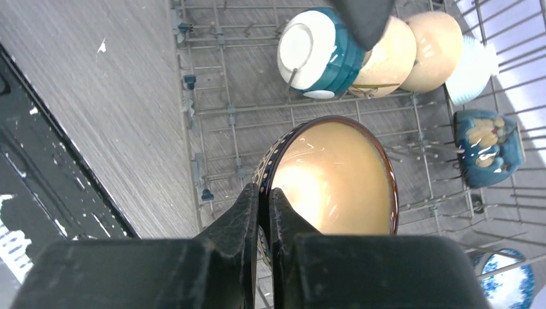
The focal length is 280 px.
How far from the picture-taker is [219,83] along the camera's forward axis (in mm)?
418

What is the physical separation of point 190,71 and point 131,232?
243 mm

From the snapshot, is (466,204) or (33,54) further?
(466,204)

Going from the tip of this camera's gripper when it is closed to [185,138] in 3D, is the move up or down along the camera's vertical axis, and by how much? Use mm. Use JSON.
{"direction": "up", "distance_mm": 46}

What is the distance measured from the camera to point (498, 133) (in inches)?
14.58

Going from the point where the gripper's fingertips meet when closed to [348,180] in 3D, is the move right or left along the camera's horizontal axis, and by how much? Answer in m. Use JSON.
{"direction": "right", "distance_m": 0.059}

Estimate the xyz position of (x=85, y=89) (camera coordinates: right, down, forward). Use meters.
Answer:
(-0.248, -0.092, 0.373)

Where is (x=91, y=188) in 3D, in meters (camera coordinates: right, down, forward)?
(-0.237, 0.040, 0.367)

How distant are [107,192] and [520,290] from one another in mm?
690

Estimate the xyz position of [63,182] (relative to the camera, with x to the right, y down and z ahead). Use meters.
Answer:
(-0.268, 0.032, 0.359)

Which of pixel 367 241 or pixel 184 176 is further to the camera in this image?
pixel 184 176

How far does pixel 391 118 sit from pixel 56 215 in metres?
0.526

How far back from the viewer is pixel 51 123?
36.4cm

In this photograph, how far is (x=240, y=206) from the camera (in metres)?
0.108

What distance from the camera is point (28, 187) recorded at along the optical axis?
0.348 m

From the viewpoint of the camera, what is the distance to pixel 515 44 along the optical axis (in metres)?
0.508

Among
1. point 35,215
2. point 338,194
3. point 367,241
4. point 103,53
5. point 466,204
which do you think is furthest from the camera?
point 466,204

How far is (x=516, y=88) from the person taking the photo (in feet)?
1.807

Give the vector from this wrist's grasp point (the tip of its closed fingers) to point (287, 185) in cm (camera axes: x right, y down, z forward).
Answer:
(1.5, 0.0, 3.4)

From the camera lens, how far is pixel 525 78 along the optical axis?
532 mm

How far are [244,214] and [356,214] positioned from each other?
124 millimetres

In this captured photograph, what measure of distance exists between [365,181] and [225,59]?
1.021 feet

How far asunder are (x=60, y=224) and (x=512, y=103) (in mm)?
816

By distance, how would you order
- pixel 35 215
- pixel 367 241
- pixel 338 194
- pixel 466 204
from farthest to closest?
pixel 466 204 > pixel 35 215 > pixel 338 194 > pixel 367 241

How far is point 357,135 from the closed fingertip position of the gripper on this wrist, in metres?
0.078

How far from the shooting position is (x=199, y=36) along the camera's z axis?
414 millimetres
